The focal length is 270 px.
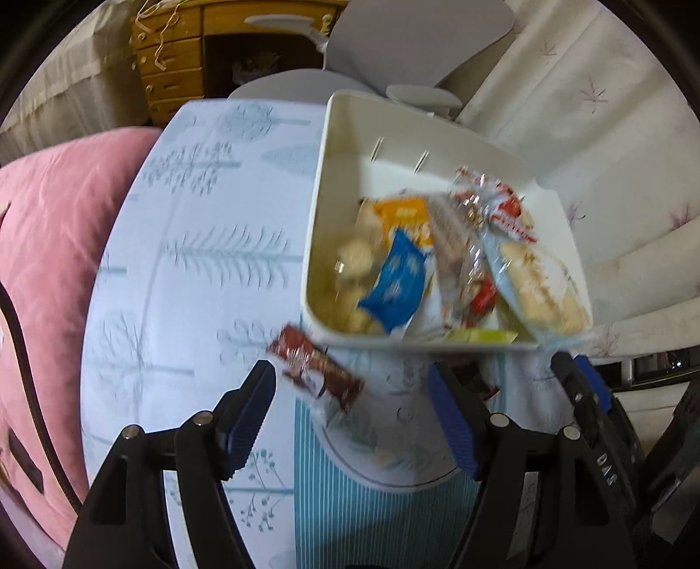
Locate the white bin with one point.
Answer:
(315, 245)

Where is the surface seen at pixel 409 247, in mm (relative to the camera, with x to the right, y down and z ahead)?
(45, -36, 195)

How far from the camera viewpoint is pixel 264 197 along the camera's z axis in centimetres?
25.7

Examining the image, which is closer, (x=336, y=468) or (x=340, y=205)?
(x=336, y=468)

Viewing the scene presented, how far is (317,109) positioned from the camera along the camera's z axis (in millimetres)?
322

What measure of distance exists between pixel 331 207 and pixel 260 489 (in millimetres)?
275

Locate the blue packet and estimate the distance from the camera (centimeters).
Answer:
[396, 285], 18.2 centimeters

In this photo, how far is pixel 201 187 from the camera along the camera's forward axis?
9.56 inches

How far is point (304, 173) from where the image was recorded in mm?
278

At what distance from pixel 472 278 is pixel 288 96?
27.15 inches

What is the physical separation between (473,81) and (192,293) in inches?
27.60

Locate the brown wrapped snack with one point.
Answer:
(317, 372)

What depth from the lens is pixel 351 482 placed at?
19.5 cm

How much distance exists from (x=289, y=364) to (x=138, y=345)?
143 millimetres

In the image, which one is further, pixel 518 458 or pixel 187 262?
pixel 187 262

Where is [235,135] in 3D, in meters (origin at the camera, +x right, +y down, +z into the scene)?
(-0.143, -0.203, 0.274)

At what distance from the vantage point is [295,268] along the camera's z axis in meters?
0.24

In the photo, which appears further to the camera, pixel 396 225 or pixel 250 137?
pixel 250 137

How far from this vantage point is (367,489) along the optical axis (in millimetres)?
195

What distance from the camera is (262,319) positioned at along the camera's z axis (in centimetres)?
22.1
